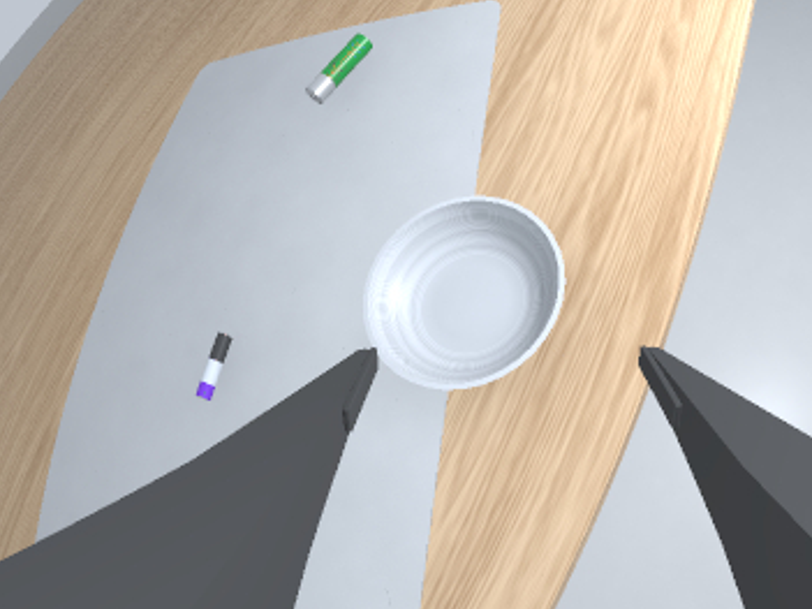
Tell me the horizontal and vertical moves to align the end effector with the battery at 213,367.
Answer:
17.8 cm left and 9.8 cm down
Tell me the horizontal and vertical moves to align the end effector with the battery at 338,68.
Answer:
12.5 cm left and 8.9 cm up
Tell me the horizontal and vertical moves to align the end effector with the spot at pixel 417,116.
Answer:
5.6 cm left and 4.9 cm up
Tell me the horizontal and vertical moves to align the end effector with the spot at pixel 616,160.
Answer:
7.1 cm right and 2.5 cm up
Is the tool tip left of the bowl at 463,292? Return a boolean.
Answer:
False
Sideways adjustment for the spot at pixel 486,309?
Answer:
0.6 cm left
Would the hand remain short of the battery at 213,367 following a 12 cm forward move along its axis? Return a boolean.
Answer:
True
find the forward offset of the battery at 338,68 from the fingertips along the gripper's pointing direction
Answer:
Around 32.8 cm
